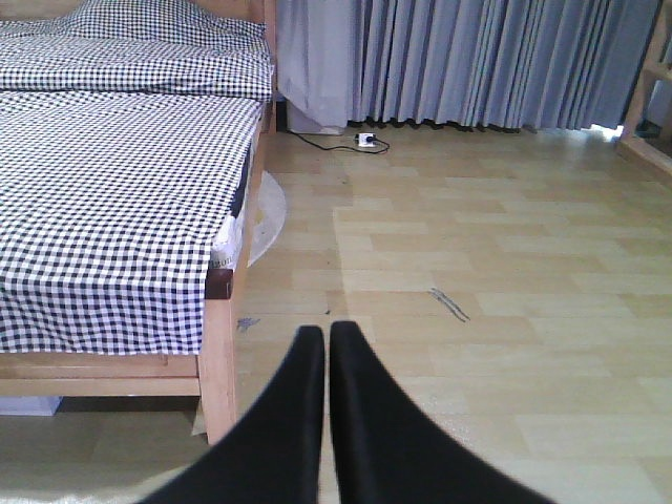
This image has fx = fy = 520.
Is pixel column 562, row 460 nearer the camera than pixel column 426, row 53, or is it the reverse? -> Pixel column 562, row 460.
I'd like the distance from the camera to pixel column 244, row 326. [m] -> 1.53 m.
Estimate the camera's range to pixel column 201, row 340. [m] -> 1.01 m.
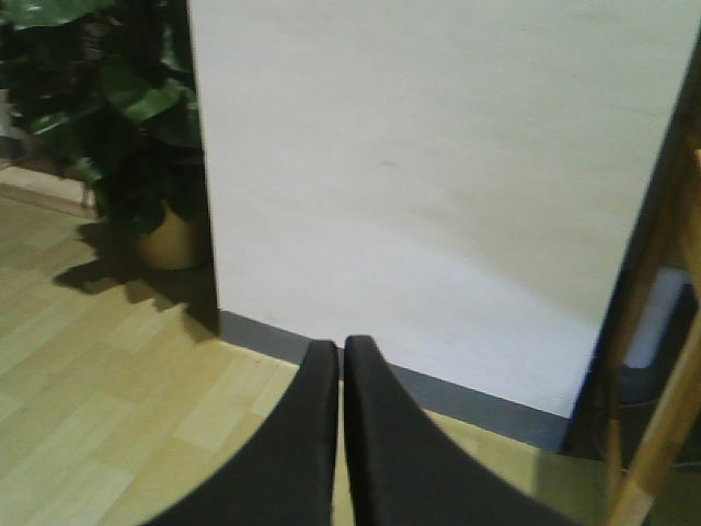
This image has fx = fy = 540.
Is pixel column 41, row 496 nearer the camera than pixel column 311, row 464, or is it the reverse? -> Pixel column 311, row 464.
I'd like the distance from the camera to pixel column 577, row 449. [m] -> 1.29 m.
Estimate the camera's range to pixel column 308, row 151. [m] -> 1.16 m.
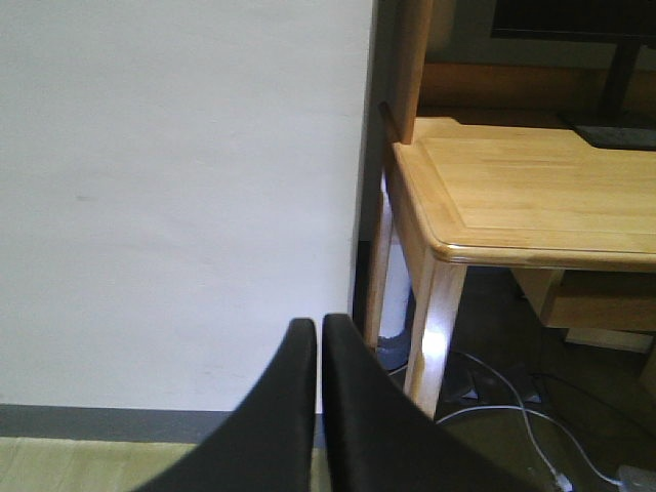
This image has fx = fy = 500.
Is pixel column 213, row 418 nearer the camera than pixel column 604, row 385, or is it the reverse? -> Pixel column 213, row 418.
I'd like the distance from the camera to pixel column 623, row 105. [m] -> 0.98 m.
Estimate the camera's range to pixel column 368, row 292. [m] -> 1.21 m.
